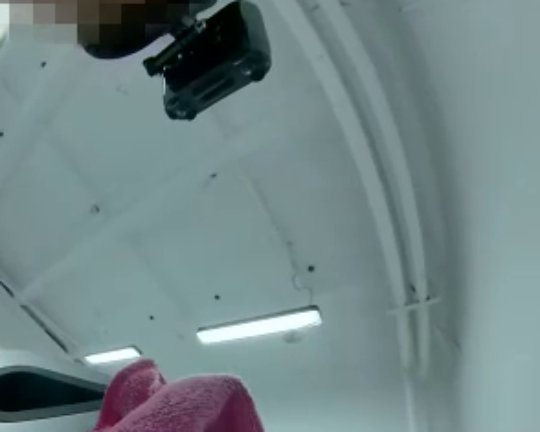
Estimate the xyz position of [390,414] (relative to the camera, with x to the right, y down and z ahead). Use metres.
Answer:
(1.240, 1.656, 2.214)

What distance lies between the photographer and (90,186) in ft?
7.670

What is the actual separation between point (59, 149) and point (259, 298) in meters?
2.457

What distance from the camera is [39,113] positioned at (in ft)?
6.840

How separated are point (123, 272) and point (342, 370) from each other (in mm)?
2655

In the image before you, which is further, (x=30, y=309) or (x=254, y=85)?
(x=30, y=309)

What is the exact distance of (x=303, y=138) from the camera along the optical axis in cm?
209.1

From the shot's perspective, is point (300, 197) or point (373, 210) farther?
point (300, 197)

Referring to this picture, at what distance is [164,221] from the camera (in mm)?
2431

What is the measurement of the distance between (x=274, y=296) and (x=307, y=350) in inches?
29.41

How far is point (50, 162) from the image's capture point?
7.418 ft

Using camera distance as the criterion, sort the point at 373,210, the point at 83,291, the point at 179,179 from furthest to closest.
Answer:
1. the point at 83,291
2. the point at 179,179
3. the point at 373,210

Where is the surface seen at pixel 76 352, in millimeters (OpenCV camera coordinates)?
(-3170, 2181, 3484)

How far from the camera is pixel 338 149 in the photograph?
211.0 cm

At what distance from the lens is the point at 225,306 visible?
2.848 meters

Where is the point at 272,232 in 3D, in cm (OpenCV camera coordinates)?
(2.5, 13.5, 243.5)

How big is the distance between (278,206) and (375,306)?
4.292 feet

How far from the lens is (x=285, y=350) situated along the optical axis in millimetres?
2917

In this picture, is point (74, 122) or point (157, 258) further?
point (157, 258)

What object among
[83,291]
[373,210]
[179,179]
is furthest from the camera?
[83,291]

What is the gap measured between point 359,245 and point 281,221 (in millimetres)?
665

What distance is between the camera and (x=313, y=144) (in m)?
2.106

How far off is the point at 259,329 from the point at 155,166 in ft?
5.305
